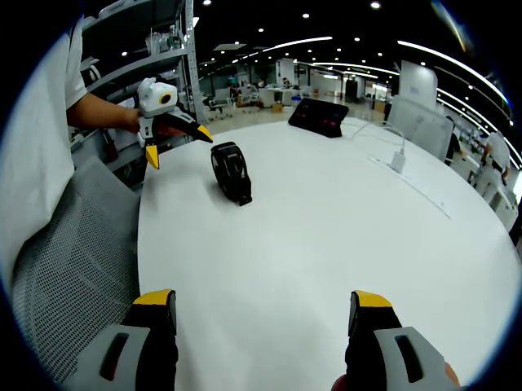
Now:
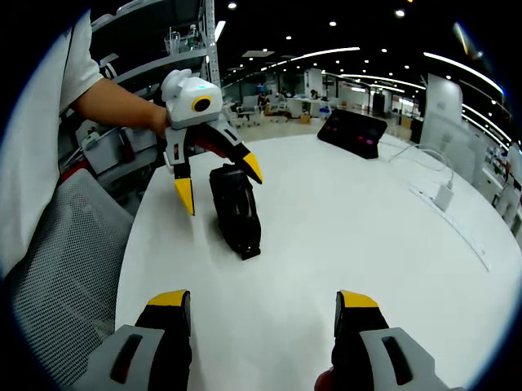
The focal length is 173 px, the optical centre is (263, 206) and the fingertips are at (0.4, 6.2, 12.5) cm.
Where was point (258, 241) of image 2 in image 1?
[250, 192]
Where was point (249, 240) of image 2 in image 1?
[244, 191]
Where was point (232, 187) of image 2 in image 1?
[229, 155]
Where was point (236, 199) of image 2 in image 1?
[235, 162]
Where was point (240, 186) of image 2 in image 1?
[235, 154]
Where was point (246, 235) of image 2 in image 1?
[242, 187]
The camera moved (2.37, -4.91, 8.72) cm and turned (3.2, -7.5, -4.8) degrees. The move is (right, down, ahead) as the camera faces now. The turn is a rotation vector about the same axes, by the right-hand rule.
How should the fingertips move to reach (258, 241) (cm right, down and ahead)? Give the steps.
Match in image 1: (250, 192)
Lens distortion: small
Corrected for the turn = (250, 192) rotated by (-3.2, 7.5, 4.8) degrees = (273, 202)
Disparity in y = 202 - 241 = -39 px
Pixels from centre = 202 - 206 = -4 px
Depth = (focal length * move down - pixels from centre * move ahead) / disparity = (173 * (-4.91) - (-4) * 8.72) / (-39) = (-849.43 - (-34.88)) / (-39) = -814.55 / (-39) = 20.9 cm
Right of the camera = (x - centre x) * depth / focal length = (258 - 263) * 20.9 / 173 = -0.6 cm
Down from the camera = (y - centre y) * depth / focal length = (241 - 206) * 20.9 / 173 = 4.2 cm
From the fingertips = (right, down, depth) - fingertips = (-0.6, 4.2, 20.9) - (0.4, 6.2, 12.5) = (-1.0, -2.0, 8.4) cm
Between the fingers? no
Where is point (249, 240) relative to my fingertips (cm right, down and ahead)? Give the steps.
Match in image 1: (244, 191)
Lens distortion: small
Corrected for the turn = (244, 191) rotated by (-3.2, 7.5, 4.8) degrees = (268, 200)
Disparity in y = 200 - 240 = -40 px
Pixels from centre = 200 - 206 = -6 px
Depth = (focal length * move down - pixels from centre * move ahead) / disparity = (173 * (-4.91) - (-6) * 8.72) / (-40) = (-849.43 - (-52.32)) / (-40) = -797.11 / (-40) = 19.9 cm
Right of the camera = (x - centre x) * depth / focal length = (249 - 263) * 19.9 / 173 = -1.6 cm
Down from the camera = (y - centre y) * depth / focal length = (240 - 206) * 19.9 / 173 = 3.9 cm
From the fingertips = (right, down, depth) - fingertips = (-1.6, 3.9, 19.9) - (0.4, 6.2, 12.5) = (-2.0, -2.3, 7.4) cm
Between the fingers? no
